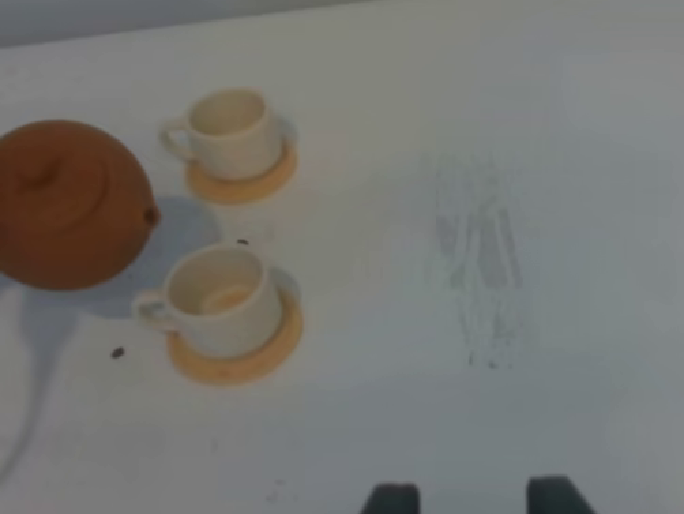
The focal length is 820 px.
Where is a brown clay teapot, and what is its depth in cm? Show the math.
Location: (79, 214)
Endpoints: (79, 123), (79, 288)
Size in the image = 288 - 123 = 165 px
Physical size: about 7.4 cm
Distance from the camera = focal length * physical size / size in the image = 820 * 7.4 / 165 = 36.8 cm
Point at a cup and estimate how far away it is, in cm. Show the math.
Location: (232, 127)
Endpoints: (202, 98), (243, 179)
Size in the image = sqrt((243 - 202)^2 + (179 - 98)^2) = 91 px
Physical size: about 5.4 cm
Distance from the camera = focal length * physical size / size in the image = 820 * 5.4 / 91 = 48.7 cm
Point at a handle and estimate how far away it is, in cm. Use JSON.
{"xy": [177, 126], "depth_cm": 50.8}
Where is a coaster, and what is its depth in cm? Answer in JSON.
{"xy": [252, 366], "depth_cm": 42.2}
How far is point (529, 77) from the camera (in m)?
0.578
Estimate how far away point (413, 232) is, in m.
0.483
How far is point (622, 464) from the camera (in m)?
0.372
